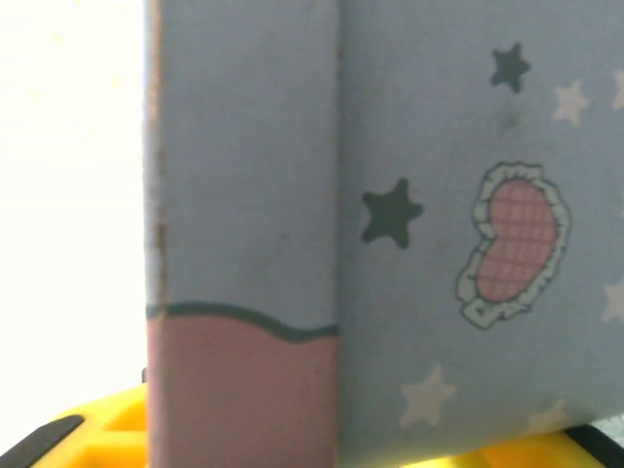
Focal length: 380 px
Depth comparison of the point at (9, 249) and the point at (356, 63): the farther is the point at (9, 249).
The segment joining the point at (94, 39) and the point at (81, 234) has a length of 31.5 centimeters.
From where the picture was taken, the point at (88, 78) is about 59.1 centimeters away.
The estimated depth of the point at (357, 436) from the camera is 4.9 centimeters.
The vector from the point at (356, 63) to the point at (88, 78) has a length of 69.1 centimeters.
